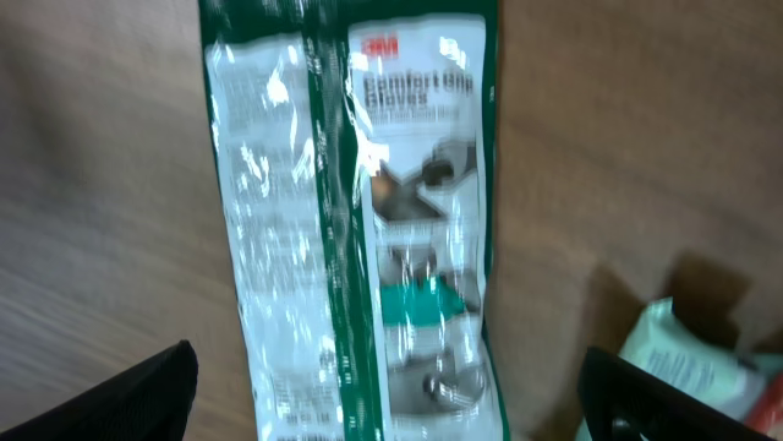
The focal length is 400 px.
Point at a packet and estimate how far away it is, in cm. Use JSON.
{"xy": [349, 81], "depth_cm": 17.3}
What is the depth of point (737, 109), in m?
0.184
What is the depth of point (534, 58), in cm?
18.5
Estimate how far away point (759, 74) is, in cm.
18.1
